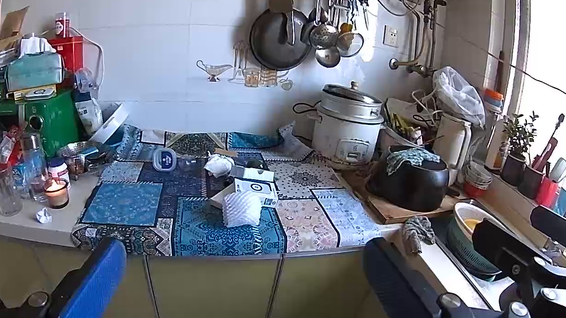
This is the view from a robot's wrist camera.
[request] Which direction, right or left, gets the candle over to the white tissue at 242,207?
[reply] right
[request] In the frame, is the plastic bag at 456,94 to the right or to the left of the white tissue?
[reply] right
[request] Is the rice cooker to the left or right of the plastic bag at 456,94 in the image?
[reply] left
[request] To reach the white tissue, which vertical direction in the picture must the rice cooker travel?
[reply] down
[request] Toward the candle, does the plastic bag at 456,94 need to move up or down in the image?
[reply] down
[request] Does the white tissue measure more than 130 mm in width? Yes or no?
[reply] no
